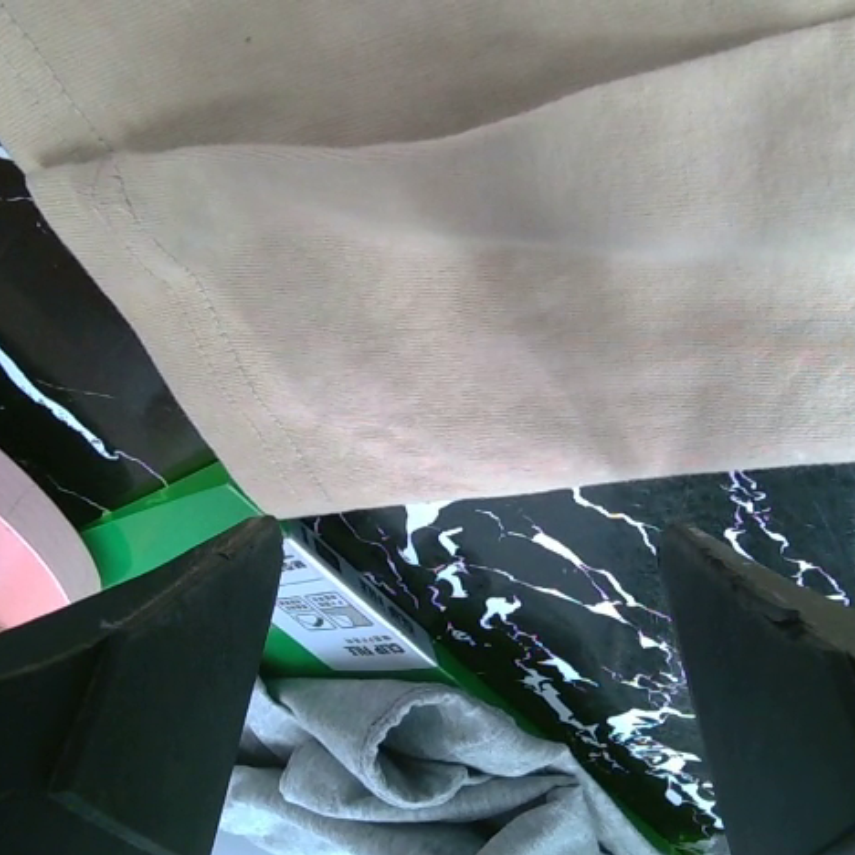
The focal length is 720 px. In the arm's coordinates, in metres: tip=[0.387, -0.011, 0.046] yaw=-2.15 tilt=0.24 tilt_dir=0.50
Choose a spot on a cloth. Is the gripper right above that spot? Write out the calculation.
Cloth: at (426, 247)
Where the gripper would land: (495, 454)
Gap right in the image ≈ -0.015 m
Gap up in the image ≈ 0.051 m
Image right, in the arm's axes = (cos(yaw), sin(yaw)) = (cos(-2.15), sin(-2.15)) = (-0.547, -0.837)
Image up, in the arm's axes = (-sin(yaw), cos(yaw)) = (0.837, -0.547)
Move = gap right · image right + gap up · image up = -0.015 · (-0.547, -0.837) + 0.051 · (0.837, -0.547) = (0.051, -0.015) m
Target = tip + move = (0.387, -0.011) + (0.051, -0.015) = (0.438, -0.026) m
Distance to move = √(0.051² + (-0.015)²) = 0.053 m
Lined up (within 0.02 m)? 0.053 ≥ 0.02, so no
